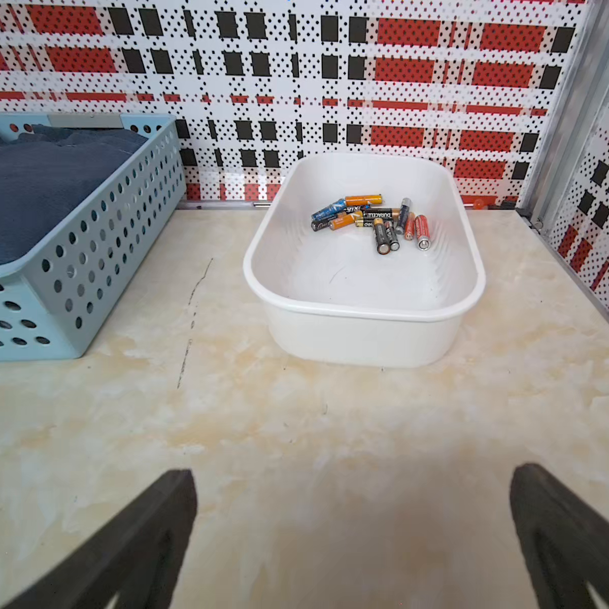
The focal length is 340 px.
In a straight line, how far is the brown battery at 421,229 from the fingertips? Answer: 320 mm
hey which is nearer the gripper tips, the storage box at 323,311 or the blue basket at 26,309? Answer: the storage box
